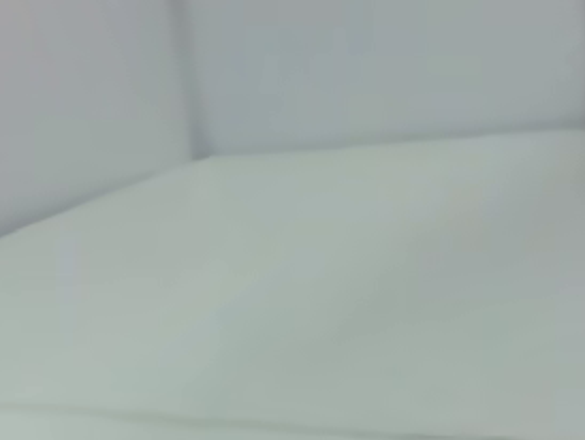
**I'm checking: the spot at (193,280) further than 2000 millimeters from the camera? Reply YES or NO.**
NO

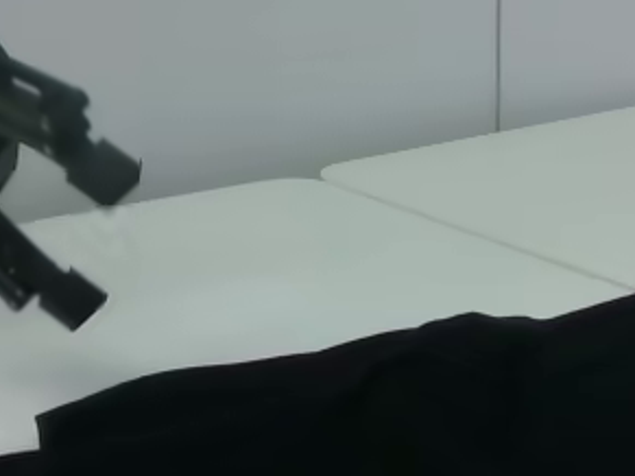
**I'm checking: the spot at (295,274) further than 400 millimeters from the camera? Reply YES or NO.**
YES

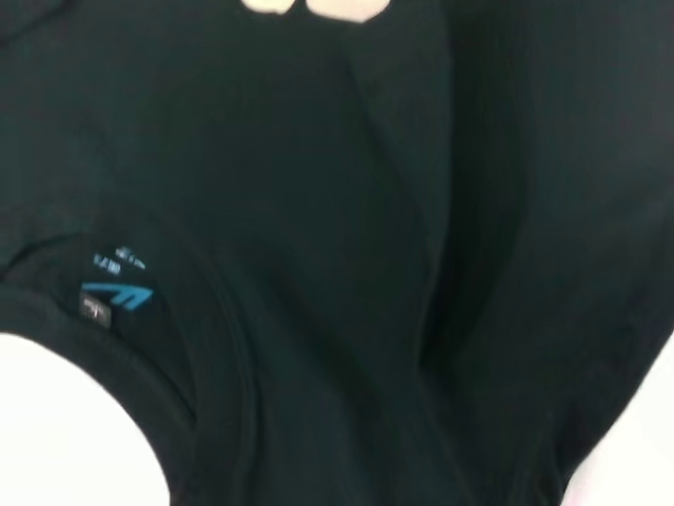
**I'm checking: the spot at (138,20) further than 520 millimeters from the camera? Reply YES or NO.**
NO

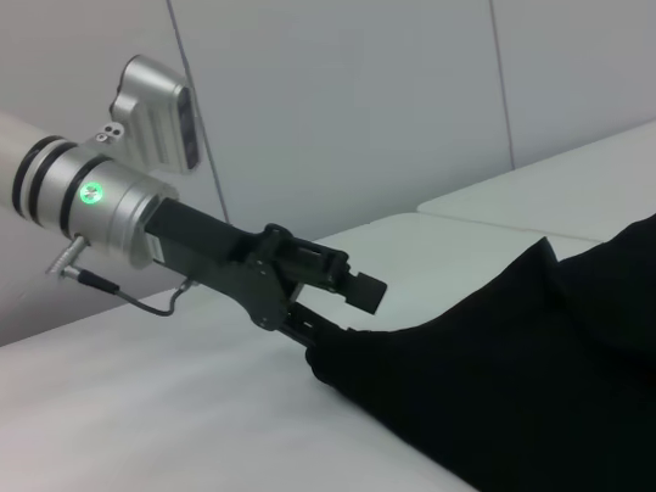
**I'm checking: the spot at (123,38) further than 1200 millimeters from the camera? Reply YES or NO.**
NO

